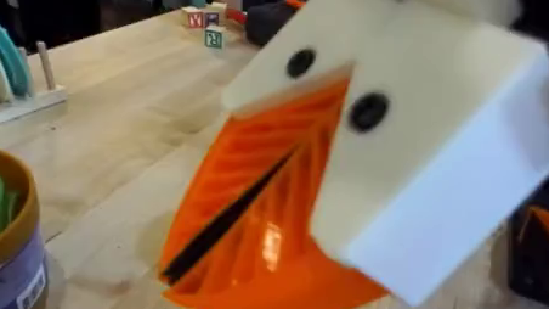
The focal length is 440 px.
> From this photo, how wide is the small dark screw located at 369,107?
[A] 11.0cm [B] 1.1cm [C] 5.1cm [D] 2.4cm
B
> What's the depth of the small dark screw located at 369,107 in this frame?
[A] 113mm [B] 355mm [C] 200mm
A
